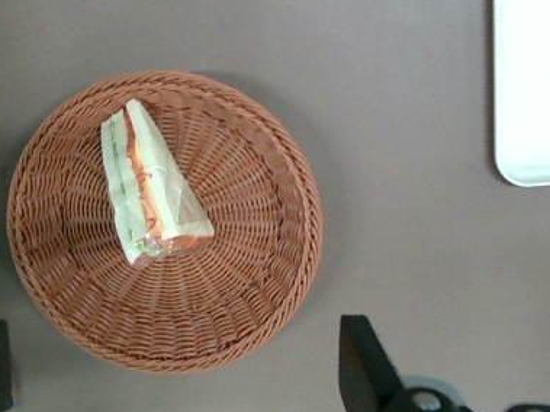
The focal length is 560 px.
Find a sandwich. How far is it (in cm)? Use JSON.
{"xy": [150, 184], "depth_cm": 46.5}
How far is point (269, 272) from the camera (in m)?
0.562
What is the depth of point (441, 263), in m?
0.579
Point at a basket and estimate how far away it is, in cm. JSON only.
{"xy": [263, 287], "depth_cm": 56.0}
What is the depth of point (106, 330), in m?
0.561
